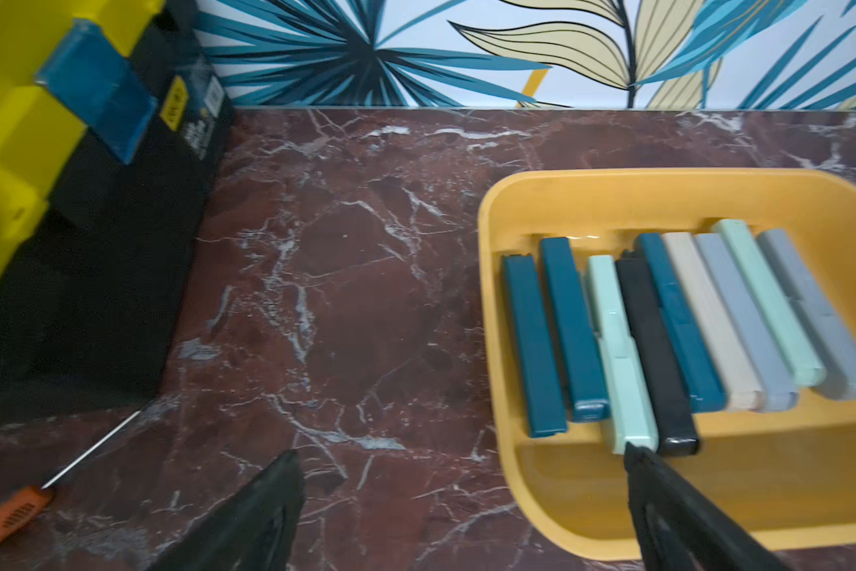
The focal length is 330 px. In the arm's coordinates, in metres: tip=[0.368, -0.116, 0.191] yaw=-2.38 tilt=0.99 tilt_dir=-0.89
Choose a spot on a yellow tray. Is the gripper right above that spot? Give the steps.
Yellow tray: at (825, 473)
Where the gripper would land: (437, 469)
Error right in the picture ≈ 0.292 m
Error up in the picture ≈ -0.004 m
Picture right, in the arm's axes = (cos(yaw), sin(yaw)) = (cos(-2.38), sin(-2.38)) = (-0.724, -0.690)
Picture up, in the arm's axes = (-sin(yaw), cos(yaw)) = (0.690, -0.724)
Move = error right × picture right + error up × picture up = 0.292 × (-0.724, -0.690) + (-0.004) × (0.690, -0.724) = (-0.214, -0.199) m
Goal = tip + move = (0.368, -0.116) + (-0.214, -0.199) = (0.154, -0.315) m
Length of the move = √((-0.214)² + (-0.199)²) = 0.292 m
Lined up (within 0.02 m)? 0.292 ≥ 0.02, so no
